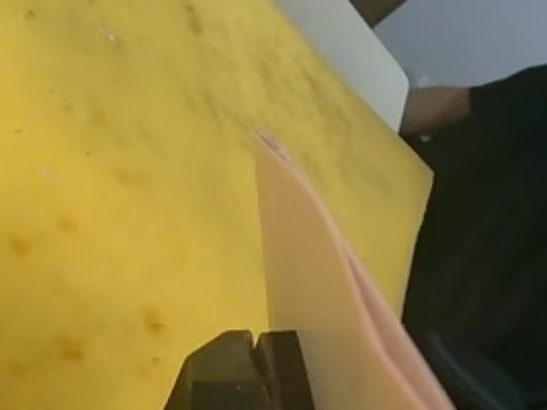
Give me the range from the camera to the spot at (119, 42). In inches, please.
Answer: 9.3 in
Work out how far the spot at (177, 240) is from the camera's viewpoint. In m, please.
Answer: 0.200 m
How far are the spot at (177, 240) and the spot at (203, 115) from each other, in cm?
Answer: 6.5 cm
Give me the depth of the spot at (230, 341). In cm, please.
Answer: 8.8 cm
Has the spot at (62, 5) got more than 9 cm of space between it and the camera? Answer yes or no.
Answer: yes
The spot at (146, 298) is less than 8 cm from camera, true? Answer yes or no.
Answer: no
